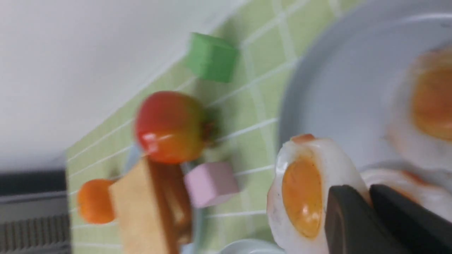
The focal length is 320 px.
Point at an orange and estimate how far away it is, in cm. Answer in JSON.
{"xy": [93, 197], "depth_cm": 51.0}
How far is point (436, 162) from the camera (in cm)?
18.3
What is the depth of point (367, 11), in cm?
19.7
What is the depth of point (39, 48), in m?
0.325
